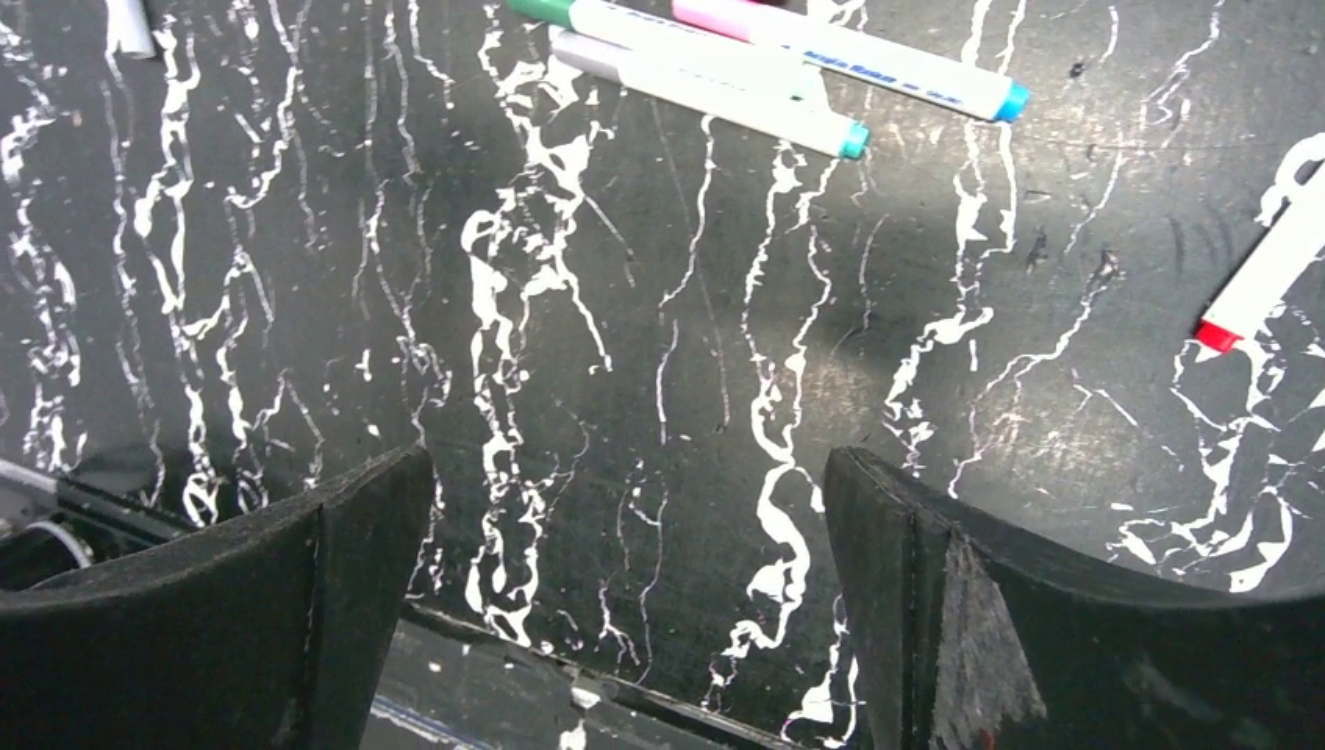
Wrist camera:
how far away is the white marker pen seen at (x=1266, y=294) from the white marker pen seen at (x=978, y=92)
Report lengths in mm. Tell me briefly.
~106 mm
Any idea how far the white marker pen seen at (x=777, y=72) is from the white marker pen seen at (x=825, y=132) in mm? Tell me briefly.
Roughly 27 mm.
